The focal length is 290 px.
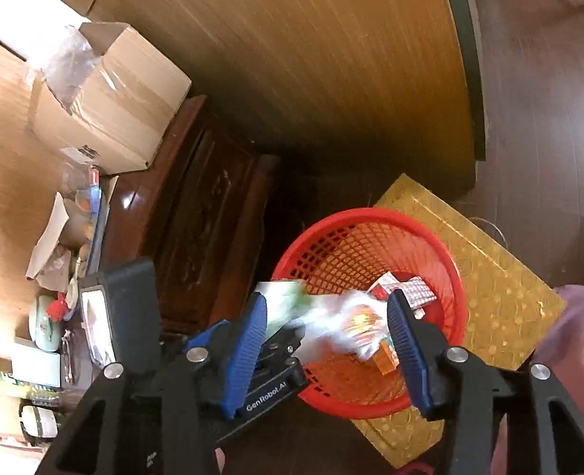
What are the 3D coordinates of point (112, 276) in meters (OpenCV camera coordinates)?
(-0.085, 0.019, 0.118)

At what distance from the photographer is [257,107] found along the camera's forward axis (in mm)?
525

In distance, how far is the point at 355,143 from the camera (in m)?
0.550

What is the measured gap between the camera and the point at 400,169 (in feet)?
1.936

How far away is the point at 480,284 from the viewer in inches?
13.66

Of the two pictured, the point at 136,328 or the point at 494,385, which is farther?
the point at 136,328

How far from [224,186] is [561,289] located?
2.177 feet

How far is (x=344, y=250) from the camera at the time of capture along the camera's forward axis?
36.0 cm

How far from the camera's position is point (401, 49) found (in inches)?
11.33

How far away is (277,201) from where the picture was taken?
619 mm

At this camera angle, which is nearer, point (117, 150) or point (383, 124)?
point (117, 150)

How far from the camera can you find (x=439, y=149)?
1.519 ft

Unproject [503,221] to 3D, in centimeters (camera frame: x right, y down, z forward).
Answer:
(43.8, -2.9, 49.0)

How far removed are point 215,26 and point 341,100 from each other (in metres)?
0.237

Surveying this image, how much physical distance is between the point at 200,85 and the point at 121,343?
51.7cm

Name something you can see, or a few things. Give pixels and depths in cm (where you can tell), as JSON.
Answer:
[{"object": "carton", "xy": [284, 296]}, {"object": "cardboard box", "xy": [108, 110], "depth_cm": 34.5}]

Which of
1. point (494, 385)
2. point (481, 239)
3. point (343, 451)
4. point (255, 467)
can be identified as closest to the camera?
point (494, 385)

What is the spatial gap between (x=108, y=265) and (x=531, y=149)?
906mm
